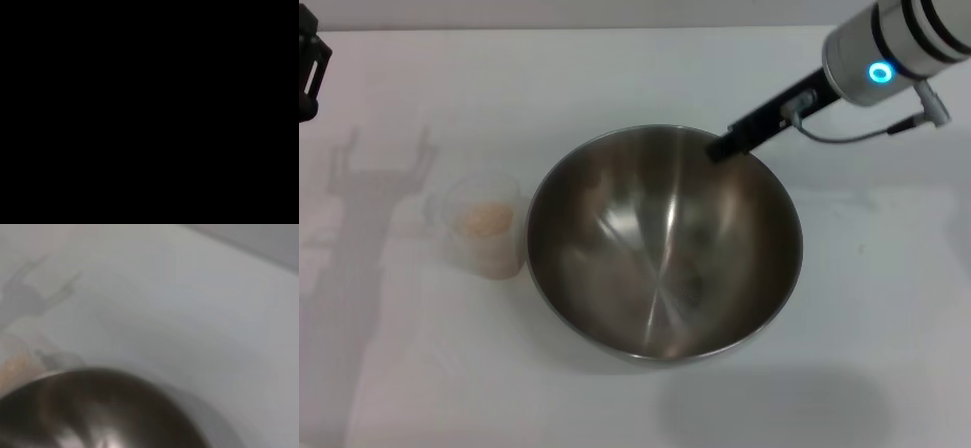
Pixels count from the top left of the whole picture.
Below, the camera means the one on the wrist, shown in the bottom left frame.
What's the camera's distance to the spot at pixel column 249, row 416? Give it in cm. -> 28.1
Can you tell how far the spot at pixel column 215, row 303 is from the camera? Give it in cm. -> 33.8
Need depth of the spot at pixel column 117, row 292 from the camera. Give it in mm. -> 351
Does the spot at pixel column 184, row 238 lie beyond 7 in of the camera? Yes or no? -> yes
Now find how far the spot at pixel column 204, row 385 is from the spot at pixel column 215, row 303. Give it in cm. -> 10.2
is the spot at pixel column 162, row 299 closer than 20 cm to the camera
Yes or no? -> no
